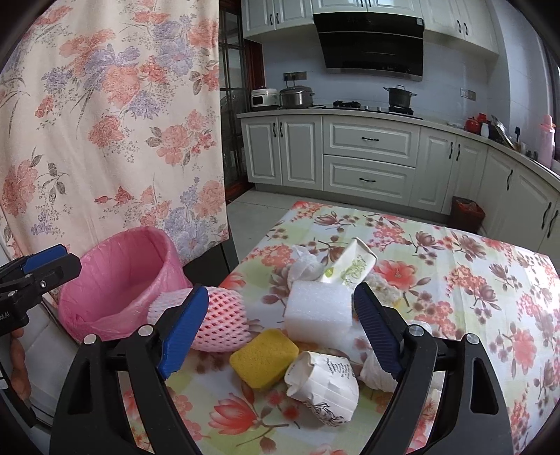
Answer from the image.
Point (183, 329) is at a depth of 8 cm.
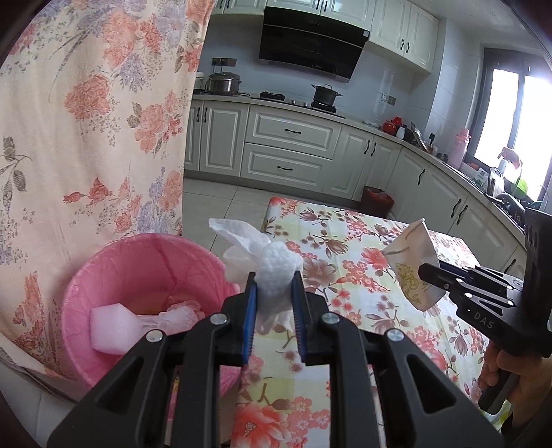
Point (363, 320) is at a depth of 31 cm.
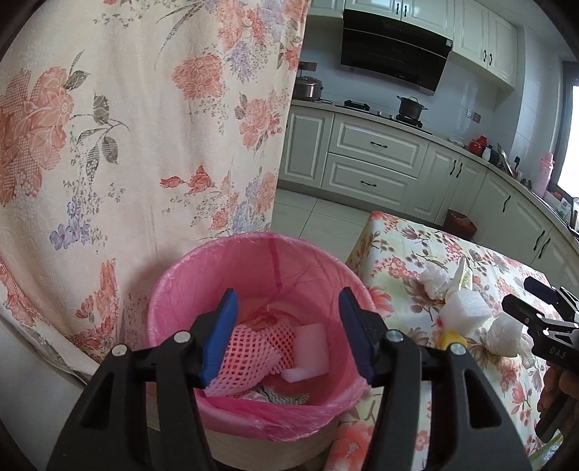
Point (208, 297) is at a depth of 30 cm.
